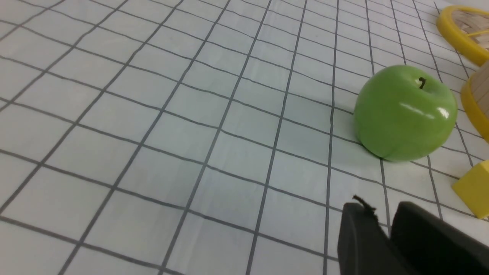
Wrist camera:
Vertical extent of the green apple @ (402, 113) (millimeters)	68
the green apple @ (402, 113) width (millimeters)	75
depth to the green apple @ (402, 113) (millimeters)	262
